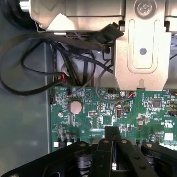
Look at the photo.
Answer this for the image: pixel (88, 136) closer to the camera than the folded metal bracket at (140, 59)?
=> No.
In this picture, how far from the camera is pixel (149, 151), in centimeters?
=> 9.4 cm.
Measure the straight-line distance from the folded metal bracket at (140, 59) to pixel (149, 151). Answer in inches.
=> 3.0 in.
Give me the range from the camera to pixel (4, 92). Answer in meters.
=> 0.130 m.
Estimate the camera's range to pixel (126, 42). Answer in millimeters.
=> 126 mm.
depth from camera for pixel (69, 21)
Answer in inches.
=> 5.2 in.
